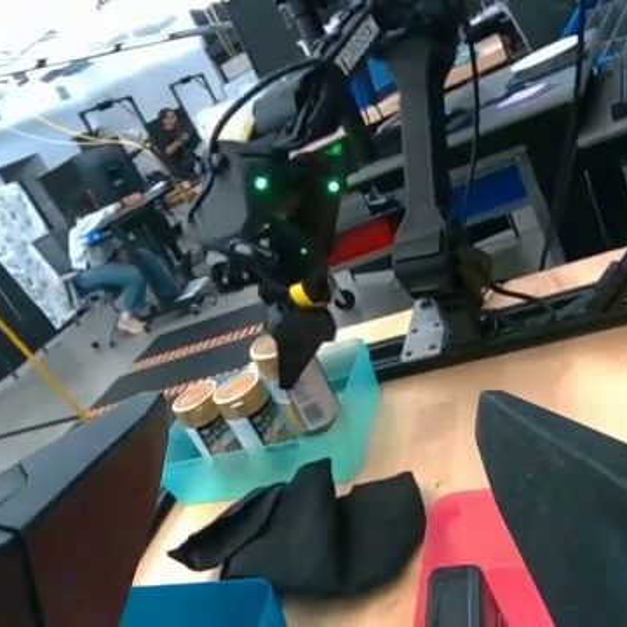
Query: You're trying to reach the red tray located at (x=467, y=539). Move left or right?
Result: right
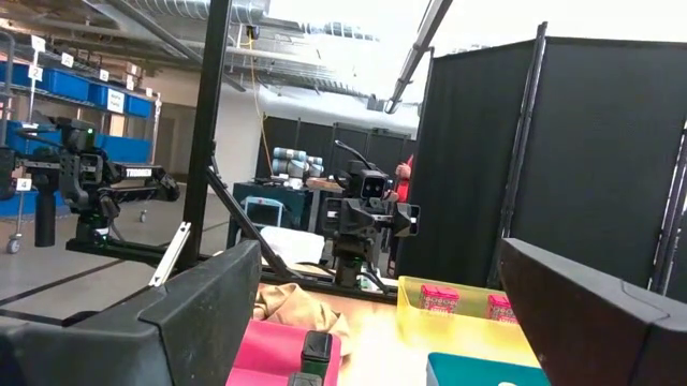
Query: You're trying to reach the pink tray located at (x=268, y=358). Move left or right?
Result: left
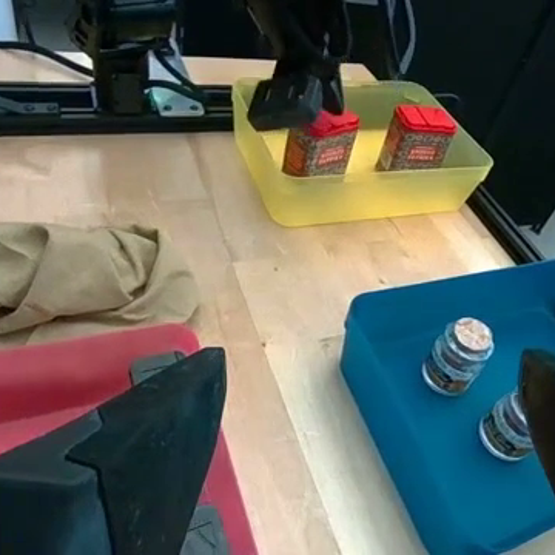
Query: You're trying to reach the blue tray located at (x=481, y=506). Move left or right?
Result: right
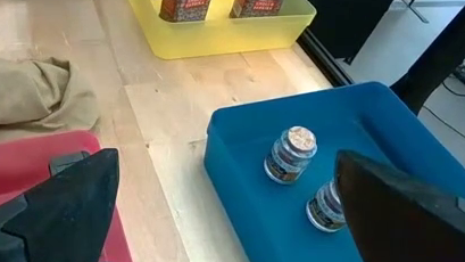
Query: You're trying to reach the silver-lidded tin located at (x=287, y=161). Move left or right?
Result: right
